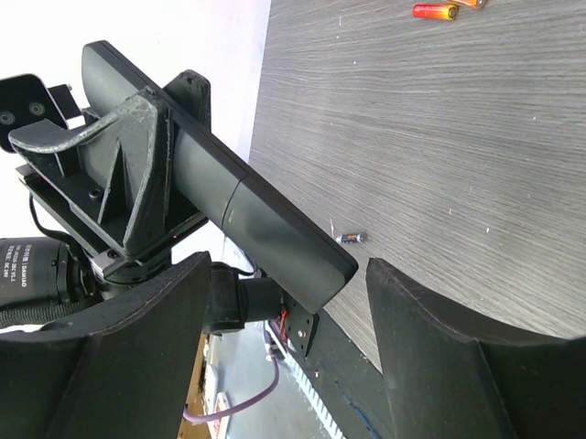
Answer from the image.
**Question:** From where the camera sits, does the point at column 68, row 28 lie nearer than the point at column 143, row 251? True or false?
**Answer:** false

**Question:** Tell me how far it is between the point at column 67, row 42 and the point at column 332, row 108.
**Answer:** Best guess: 43.9 cm.

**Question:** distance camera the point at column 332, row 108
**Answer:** Its depth is about 43.0 cm.

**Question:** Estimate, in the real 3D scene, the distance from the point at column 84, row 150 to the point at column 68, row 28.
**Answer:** Close to 51.2 cm.

